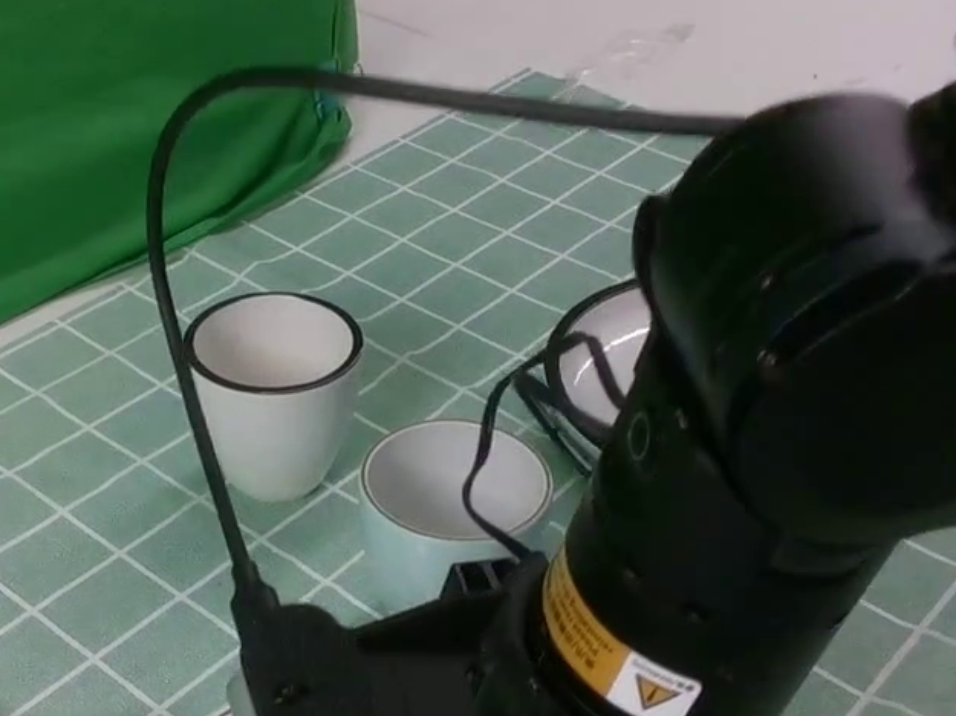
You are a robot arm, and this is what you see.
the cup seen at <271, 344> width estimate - 0.066 m.
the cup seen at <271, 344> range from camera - 0.614 m.
